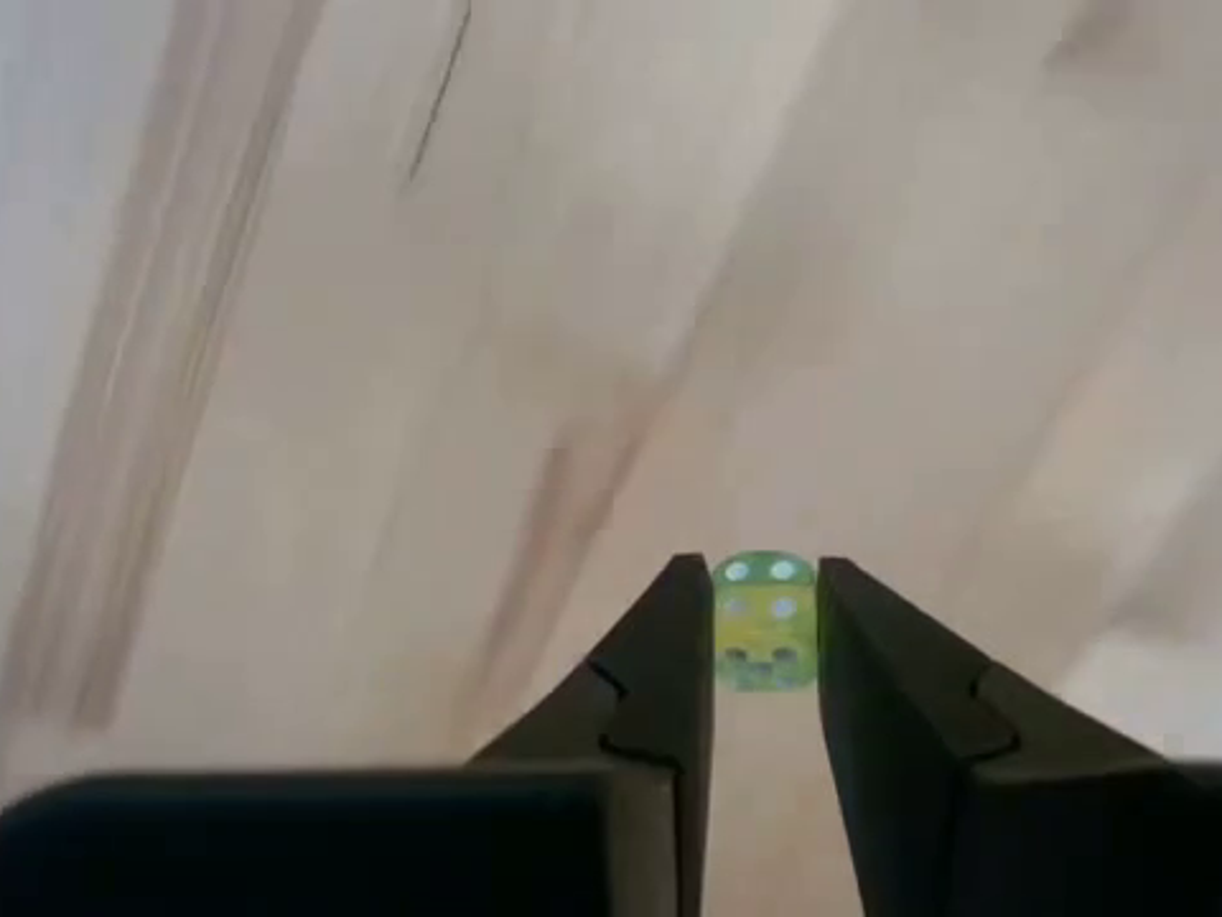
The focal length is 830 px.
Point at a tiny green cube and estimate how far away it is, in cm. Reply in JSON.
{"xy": [767, 620], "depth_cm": 10.7}
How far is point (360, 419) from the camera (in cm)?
18.5
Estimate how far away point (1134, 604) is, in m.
0.227
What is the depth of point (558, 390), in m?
0.188
